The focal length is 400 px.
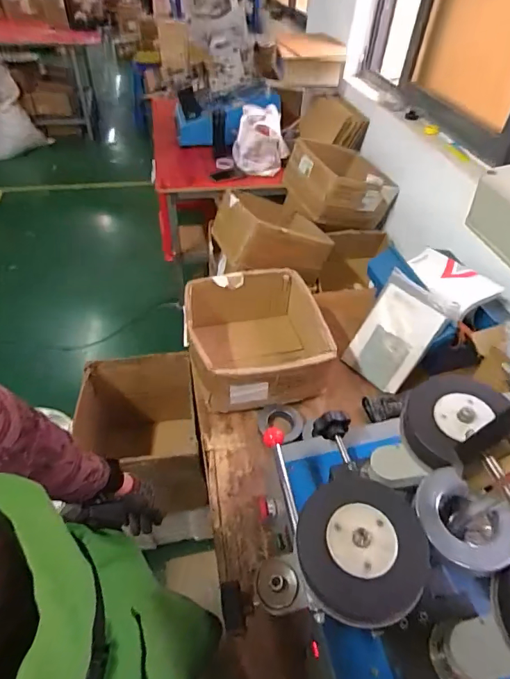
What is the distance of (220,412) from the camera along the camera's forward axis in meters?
0.984

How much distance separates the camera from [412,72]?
1.519 m

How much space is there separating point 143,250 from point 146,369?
4.766 ft

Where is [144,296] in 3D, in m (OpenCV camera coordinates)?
(-0.633, -0.248, 2.295)

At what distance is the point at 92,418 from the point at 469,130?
147.9 cm

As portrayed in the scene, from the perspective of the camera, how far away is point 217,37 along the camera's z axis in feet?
5.751

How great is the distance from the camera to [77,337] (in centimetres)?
211.1

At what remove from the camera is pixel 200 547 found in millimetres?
1288

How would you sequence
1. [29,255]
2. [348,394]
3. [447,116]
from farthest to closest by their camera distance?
[29,255] > [447,116] > [348,394]

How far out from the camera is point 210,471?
0.903 m

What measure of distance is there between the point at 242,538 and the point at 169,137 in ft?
6.283

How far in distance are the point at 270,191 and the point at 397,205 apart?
54.5cm

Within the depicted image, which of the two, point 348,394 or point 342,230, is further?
point 342,230

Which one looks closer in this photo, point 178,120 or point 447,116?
point 447,116

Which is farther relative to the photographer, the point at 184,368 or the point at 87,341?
the point at 87,341

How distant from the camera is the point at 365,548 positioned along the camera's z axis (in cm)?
41.0

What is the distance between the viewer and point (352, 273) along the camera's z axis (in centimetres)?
153.6

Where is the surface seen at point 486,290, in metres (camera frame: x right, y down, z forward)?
(0.582, -0.123, 1.013)

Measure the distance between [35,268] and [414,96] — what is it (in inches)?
81.12

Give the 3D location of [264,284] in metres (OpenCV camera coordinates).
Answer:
(0.026, -0.151, 1.100)

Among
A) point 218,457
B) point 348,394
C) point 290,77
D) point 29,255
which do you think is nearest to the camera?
point 218,457

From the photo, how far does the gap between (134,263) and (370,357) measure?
1.740 meters

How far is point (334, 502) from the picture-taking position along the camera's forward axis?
1.480ft
